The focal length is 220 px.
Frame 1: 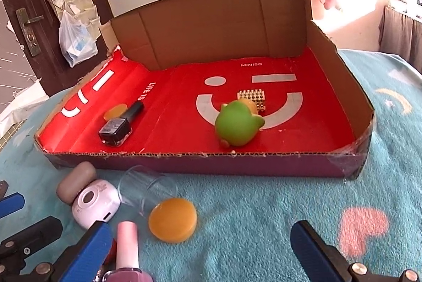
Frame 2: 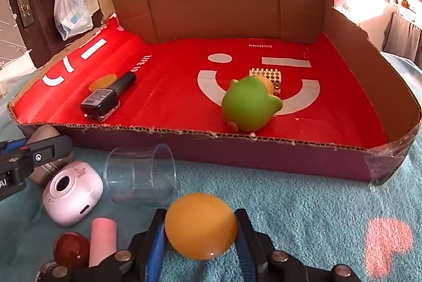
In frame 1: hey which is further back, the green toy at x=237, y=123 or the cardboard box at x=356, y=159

The green toy is further away.

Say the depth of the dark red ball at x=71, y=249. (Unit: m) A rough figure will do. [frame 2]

Roughly 0.11m.

